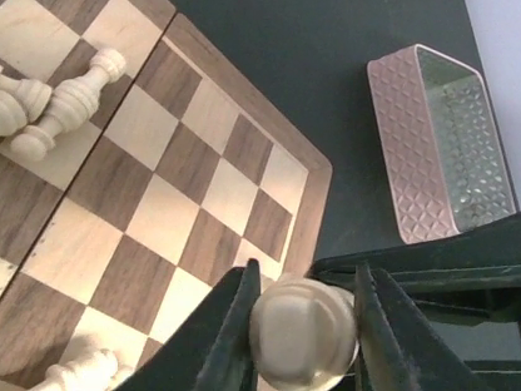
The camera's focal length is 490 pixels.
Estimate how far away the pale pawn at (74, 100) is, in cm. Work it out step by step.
Real span ≈ 5.6 cm
Edge pixels: (20, 155), (120, 55)
Apparent span = √((120 − 20)² + (155 − 55)²) = 141 px
Distance from the camera = focal length × real span / apparent span = 490 × 5.6 / 141 = 19.5 cm
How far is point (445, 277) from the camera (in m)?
0.105
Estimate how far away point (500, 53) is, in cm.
79.2
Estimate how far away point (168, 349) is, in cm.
6.1
